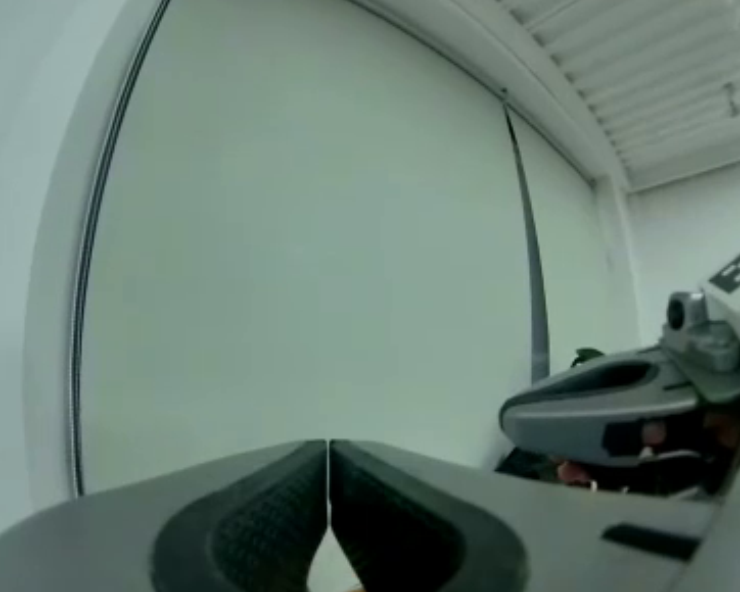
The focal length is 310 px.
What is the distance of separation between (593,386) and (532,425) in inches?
2.84

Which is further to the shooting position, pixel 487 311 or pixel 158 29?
pixel 487 311

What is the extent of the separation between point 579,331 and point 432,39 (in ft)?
6.207

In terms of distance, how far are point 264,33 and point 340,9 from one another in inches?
18.76

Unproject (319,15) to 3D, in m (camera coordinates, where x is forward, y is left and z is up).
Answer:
(0.883, 0.147, 1.050)

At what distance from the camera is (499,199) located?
55.56 inches

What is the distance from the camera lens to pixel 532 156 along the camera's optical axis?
1780 mm

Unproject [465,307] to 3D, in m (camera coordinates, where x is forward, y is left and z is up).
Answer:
(1.110, -0.344, -0.041)

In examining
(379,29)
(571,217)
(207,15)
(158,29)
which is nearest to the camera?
(158,29)

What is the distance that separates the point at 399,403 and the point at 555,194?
1.854 m

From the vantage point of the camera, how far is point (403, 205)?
38.19 inches

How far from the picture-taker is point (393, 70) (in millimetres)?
1076

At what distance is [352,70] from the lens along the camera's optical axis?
3.050 ft

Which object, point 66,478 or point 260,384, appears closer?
point 66,478

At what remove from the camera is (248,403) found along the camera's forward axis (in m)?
0.583

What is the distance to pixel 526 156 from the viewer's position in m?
1.712

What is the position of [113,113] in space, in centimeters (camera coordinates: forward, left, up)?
(44.8, 53.0, 39.2)

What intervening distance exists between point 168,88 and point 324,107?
447 mm

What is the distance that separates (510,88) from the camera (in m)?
1.655

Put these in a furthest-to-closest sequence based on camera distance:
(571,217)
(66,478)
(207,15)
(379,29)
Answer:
(571,217) → (379,29) → (207,15) → (66,478)

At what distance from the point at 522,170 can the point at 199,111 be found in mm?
1671

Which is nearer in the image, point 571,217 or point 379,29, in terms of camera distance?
point 379,29

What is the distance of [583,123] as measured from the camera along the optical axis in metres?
2.063
